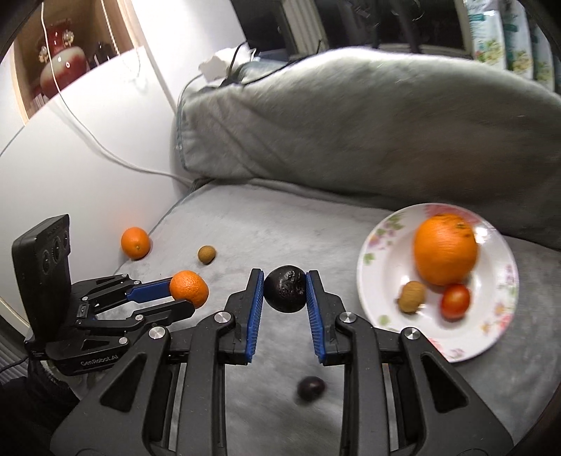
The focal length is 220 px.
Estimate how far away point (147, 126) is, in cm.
37.2
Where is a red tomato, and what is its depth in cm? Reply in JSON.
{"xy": [454, 301], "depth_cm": 13.3}
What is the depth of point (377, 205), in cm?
28.0
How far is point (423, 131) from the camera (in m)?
0.168
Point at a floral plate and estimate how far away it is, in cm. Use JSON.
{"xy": [383, 273], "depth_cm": 19.4}
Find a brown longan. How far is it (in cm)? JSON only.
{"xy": [412, 296], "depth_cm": 15.7}
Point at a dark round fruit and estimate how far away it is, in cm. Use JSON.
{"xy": [284, 289], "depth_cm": 11.0}
